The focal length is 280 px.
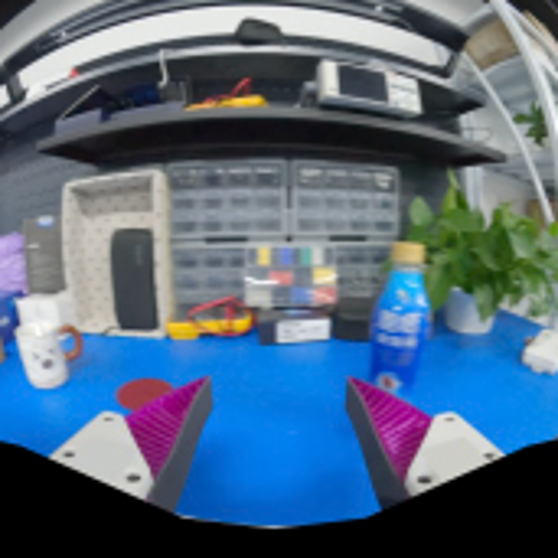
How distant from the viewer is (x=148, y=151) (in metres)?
0.706

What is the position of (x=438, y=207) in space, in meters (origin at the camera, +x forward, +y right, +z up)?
(0.828, 0.539, 0.237)

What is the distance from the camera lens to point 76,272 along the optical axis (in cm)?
54.7

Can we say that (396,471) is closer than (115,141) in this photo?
Yes

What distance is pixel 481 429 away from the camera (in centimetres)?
23.8

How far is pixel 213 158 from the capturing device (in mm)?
741

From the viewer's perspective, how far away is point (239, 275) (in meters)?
0.661

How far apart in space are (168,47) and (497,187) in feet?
4.175

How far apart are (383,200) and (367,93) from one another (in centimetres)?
29.0

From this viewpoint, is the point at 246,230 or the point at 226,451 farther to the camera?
the point at 246,230

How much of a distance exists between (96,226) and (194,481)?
0.605m

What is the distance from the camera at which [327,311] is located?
0.601 meters

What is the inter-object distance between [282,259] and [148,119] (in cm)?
40.7

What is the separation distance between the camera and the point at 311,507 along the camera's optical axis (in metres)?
0.184

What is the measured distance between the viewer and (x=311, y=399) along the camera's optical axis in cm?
36.1

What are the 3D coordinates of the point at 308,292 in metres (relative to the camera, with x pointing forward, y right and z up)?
(0.613, 0.063, -0.028)

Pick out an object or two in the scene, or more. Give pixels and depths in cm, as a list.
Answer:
- blue tabletop (269, 396): 37.0 cm
- leafy potted plant (500, 249): 36.7 cm
- pale framed box (115, 252): 52.6 cm
- shelf (236, 128): 54.6 cm
